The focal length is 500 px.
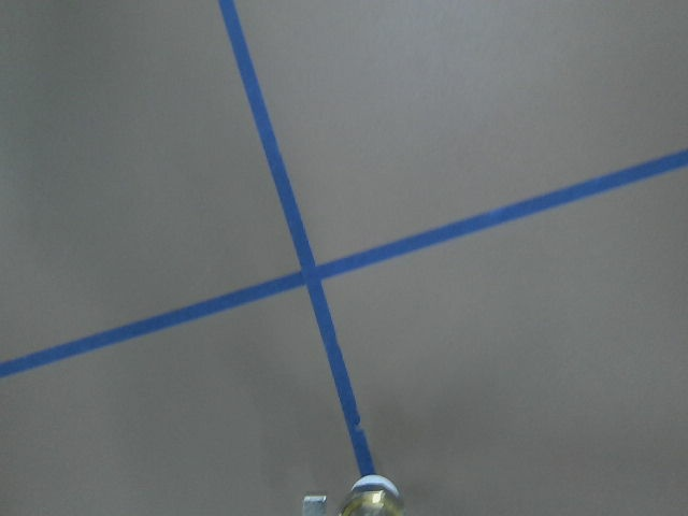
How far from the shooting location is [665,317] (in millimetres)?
310

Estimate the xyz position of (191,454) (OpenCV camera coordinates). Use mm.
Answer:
(-102, 132, 331)

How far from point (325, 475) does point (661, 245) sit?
0.853 feet

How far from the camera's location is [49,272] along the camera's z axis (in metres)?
0.34

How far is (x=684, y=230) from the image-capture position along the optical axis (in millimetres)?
310

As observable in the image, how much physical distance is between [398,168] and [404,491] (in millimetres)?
210

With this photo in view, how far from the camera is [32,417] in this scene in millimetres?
340

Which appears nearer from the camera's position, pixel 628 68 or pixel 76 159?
pixel 628 68

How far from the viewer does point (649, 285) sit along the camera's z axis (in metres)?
0.31

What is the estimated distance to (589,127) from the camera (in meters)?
0.32

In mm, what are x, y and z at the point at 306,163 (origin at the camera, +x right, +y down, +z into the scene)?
(-25, -61, 328)

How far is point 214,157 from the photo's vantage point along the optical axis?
1.090 ft

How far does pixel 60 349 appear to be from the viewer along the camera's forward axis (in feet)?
1.11

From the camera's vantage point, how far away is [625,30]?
313 mm

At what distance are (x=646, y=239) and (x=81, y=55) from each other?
1.292ft

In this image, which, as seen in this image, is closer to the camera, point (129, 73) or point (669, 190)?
point (669, 190)

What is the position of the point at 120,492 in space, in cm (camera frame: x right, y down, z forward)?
(-15.1, 16.0, 33.4)

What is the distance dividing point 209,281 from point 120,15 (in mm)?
192

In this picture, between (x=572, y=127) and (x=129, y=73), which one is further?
(x=129, y=73)

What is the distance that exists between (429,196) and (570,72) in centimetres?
11.9

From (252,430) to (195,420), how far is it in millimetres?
39
